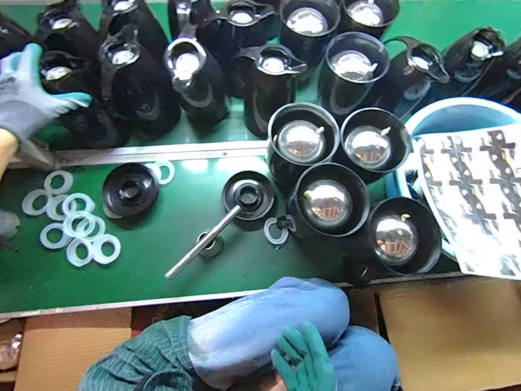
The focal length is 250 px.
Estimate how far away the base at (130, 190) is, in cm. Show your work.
Opposite edges: (102, 189), (159, 189)
True span across the line of sight ≈ 13.4 cm
Span in pixels = 159 - 102 = 57 px
Depth = focal length · true span / span in pixels = 250 · 13.4 / 57 = 58.8 cm
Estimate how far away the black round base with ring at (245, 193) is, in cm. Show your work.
Opposite edges: (221, 194), (275, 194)
True span across the line of sight ≈ 12.9 cm
Span in pixels = 275 - 221 = 54 px
Depth = focal length · true span / span in pixels = 250 · 12.9 / 54 = 59.7 cm
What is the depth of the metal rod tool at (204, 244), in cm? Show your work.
Opposite edges: (166, 278), (240, 206)
True span across the line of sight ≈ 21.5 cm
Span in pixels = √((240 - 166)² + (278 - 206)²) = 103 px
Depth = focal length · true span / span in pixels = 250 · 21.5 / 103 = 52.2 cm
